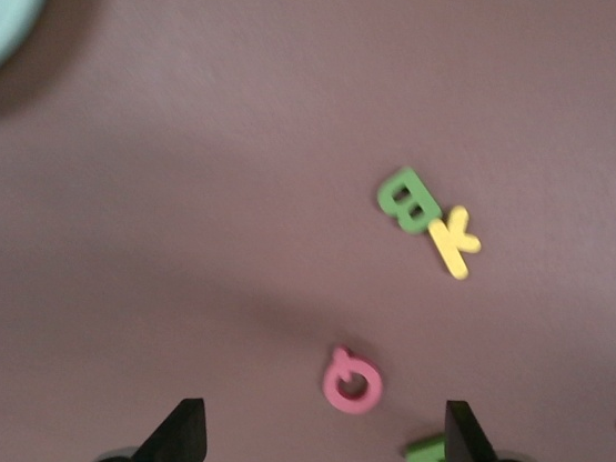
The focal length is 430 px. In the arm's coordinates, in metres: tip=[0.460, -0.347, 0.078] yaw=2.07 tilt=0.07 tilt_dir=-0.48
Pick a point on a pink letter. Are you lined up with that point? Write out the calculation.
Pink letter: at (344, 364)
Spot straight below the gripper: (341, 358)
Offset right in the picture ≈ 0.002 m
Offset up in the picture ≈ -0.003 m
Picture right, in the arm's axes = (cos(yaw), sin(yaw)) = (cos(2.07), sin(2.07)) = (-0.479, 0.878)
Picture up, in the arm's axes = (-sin(yaw), cos(yaw)) = (-0.878, -0.479)
Move = offset right * picture right + offset up * picture up = 0.002 * (-0.479, 0.878) + (-0.003) * (-0.878, -0.479) = (0.002, 0.003) m
Target = tip + move = (0.460, -0.347) + (0.002, 0.003) = (0.462, -0.344) m
Length of the move = sqrt(0.002^2 + 0.003^2) = 0.004 m
Lined up (within 0.02 m)? 0.004 < 0.02, so yes
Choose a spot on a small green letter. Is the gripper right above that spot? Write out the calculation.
Small green letter: at (406, 200)
Spot straight below the gripper: (341, 358)
Offset right in the picture ≈ 0.037 m
Offset up in the picture ≈ 0.086 m
Picture right, in the arm's axes = (cos(yaw), sin(yaw)) = (cos(2.07), sin(2.07)) = (-0.479, 0.878)
Picture up, in the arm's axes = (-sin(yaw), cos(yaw)) = (-0.878, -0.479)
Move = offset right * picture right + offset up * picture up = 0.037 * (-0.479, 0.878) + 0.086 * (-0.878, -0.479) = (-0.093, -0.009) m
Target = tip + move = (0.460, -0.347) + (-0.093, -0.009) = (0.367, -0.356) m
Length of the move = sqrt((-0.093)^2 + (-0.009)^2) = 0.093 m
Lined up (within 0.02 m)? 0.093 >= 0.02, so no
